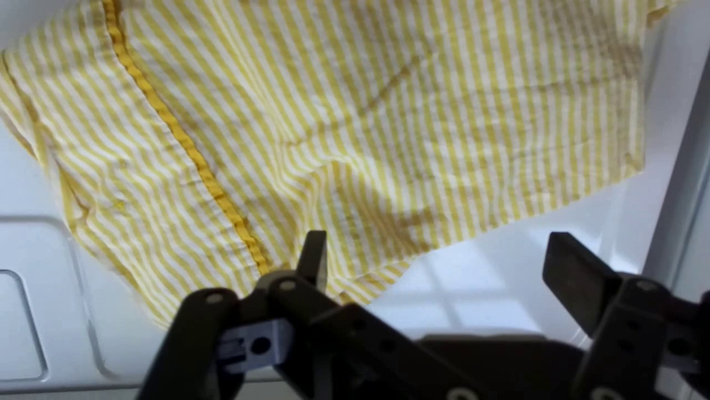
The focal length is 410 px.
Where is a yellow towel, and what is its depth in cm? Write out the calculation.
Pixel: (233, 124)
Edges: (40, 163), (643, 163)
Size in the image = 643 - 40 = 603 px
Real size ≈ 36.8 cm
Depth = focal length × real size / size in the image = 410 × 36.8 / 603 = 25.0 cm
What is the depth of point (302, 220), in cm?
26.6
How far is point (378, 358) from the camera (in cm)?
8.1
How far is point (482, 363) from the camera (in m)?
0.09
